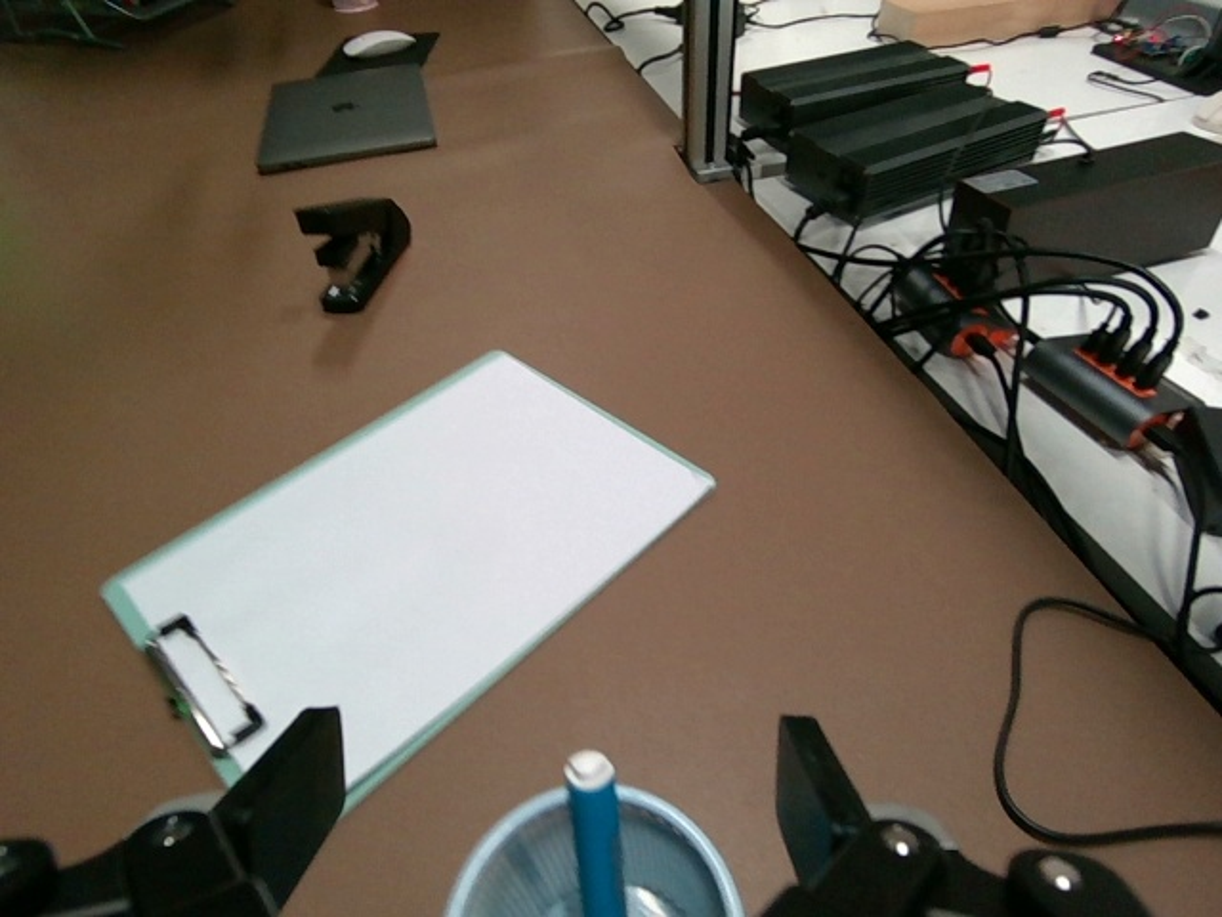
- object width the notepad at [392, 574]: 30cm
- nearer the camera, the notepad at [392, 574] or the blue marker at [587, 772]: the blue marker
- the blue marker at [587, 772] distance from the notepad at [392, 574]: 24cm
